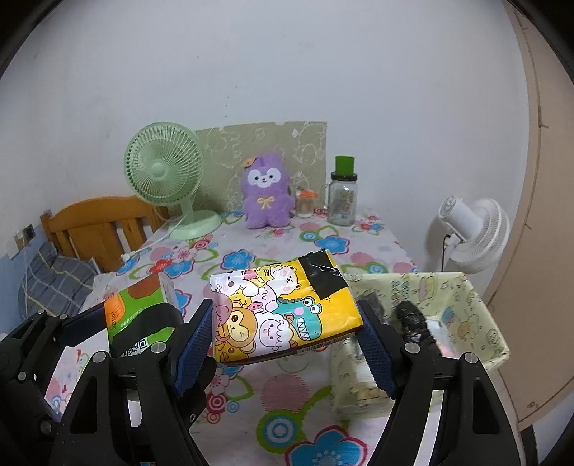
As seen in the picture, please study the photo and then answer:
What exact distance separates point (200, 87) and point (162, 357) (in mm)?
734

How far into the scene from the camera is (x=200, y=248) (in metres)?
0.531

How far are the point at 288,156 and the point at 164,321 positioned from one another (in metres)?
0.633

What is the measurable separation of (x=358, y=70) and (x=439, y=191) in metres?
0.526

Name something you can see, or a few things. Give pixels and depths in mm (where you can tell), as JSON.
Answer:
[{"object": "yellow cartoon pack", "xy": [283, 312], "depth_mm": 105}, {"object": "fabric basket", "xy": [477, 305]}]

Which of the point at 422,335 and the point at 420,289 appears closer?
the point at 422,335

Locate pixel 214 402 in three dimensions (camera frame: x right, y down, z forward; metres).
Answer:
(-0.088, 0.194, 0.212)

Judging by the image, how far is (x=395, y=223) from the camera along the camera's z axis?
0.754 m

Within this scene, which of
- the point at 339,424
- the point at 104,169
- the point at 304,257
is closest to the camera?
the point at 304,257

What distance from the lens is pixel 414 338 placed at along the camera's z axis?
0.719 ft

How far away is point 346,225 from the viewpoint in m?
0.600

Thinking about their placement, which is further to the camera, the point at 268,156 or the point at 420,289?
the point at 268,156

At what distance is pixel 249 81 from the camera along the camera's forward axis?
52.2 cm

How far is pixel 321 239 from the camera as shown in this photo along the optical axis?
543 millimetres

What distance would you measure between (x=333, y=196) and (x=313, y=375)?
45.1 centimetres

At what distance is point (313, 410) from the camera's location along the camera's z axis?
0.667 ft

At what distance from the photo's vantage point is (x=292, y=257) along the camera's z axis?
0.478 metres

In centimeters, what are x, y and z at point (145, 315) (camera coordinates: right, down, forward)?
(-8.3, 4.1, 10.7)
